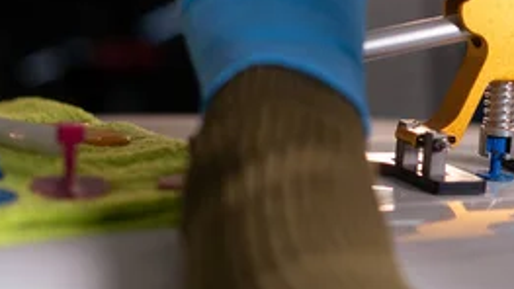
camera to the spot at [237, 47] distance pls
(Unit: mm) Leave out the unit.
743
What's the depth of the pink plastic pulling tab at pixel [71, 153] in this frame? (Unit: mm) Leave out the unit.
784
does the yellow dent puller bridge at pixel [489, 55] exceed 600 mm in distance from the camera
(yes/no)
yes
what is distance of the spot at [342, 213] to the camera
(Unit: mm) Leave out the unit.
675
